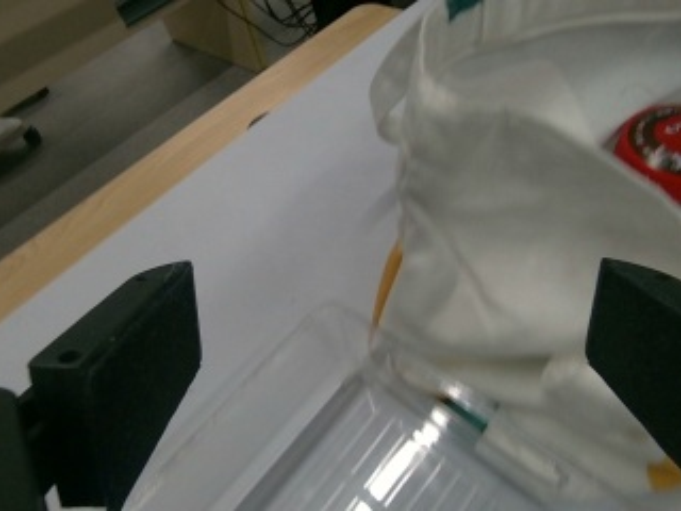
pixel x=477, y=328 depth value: 21.8 centimeters
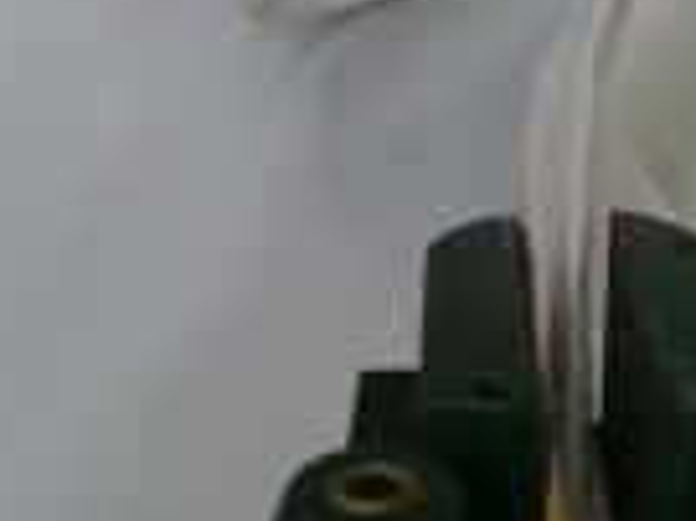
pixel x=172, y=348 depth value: 20.8 centimeters
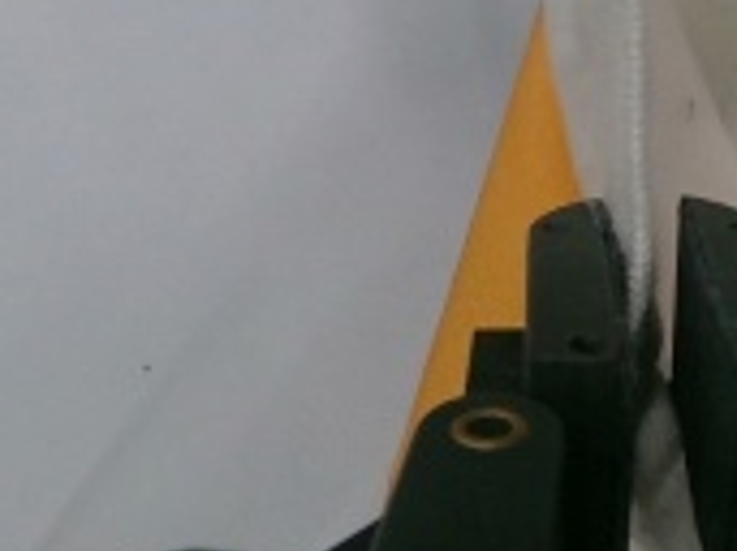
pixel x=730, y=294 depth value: 8.0 centimeters
